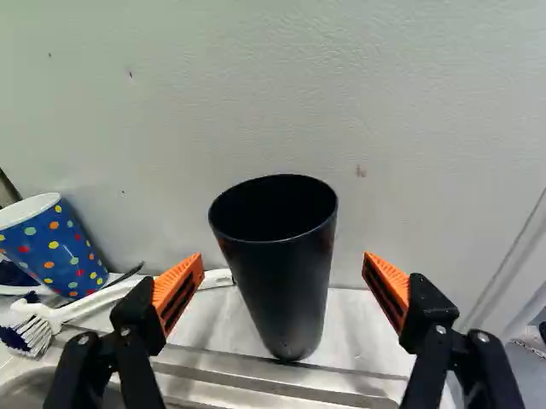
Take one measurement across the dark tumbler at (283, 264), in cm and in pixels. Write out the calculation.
Physical span ≈ 6.9 cm
Edges: (238, 285), (332, 243)
Span in pixels = √((332 − 238)² + (285 − 243)²) = 103 px
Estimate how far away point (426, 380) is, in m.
0.083
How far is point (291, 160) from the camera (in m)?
0.190
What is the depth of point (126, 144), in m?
0.213
